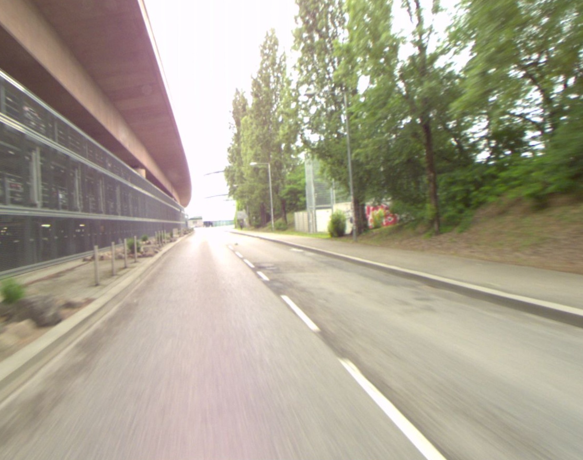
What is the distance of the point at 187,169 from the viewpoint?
76.3 m

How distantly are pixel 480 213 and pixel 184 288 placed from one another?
50.5 ft

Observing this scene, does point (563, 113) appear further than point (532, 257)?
Yes

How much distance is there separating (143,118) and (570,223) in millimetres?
30884

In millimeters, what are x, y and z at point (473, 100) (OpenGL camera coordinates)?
(4192, 3141, -12595)

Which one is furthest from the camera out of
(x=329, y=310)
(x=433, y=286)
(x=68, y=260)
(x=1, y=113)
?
(x=68, y=260)

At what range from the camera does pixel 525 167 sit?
19662mm

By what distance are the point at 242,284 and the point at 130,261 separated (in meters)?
6.87

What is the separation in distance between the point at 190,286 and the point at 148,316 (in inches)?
145

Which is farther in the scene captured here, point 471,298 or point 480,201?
point 480,201

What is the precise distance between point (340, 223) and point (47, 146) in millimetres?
21341

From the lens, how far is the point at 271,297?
34.4 feet

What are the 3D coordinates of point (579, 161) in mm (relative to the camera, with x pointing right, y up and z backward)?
(9317, 2322, -18305)

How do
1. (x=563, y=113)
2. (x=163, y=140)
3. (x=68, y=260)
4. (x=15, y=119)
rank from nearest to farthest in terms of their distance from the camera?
(x=15, y=119), (x=68, y=260), (x=563, y=113), (x=163, y=140)

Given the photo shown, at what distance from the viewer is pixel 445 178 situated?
23607 mm

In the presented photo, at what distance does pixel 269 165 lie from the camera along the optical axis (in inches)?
2359

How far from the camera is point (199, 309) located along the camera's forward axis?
8.78m

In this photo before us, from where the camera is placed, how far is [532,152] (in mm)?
23963

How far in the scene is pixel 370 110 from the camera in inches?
910

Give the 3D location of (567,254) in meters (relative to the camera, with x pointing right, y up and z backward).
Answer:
(7.06, -0.64, -14.41)

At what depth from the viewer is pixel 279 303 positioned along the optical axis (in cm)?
982

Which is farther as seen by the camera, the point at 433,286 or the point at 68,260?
the point at 68,260

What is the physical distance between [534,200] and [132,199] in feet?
83.0
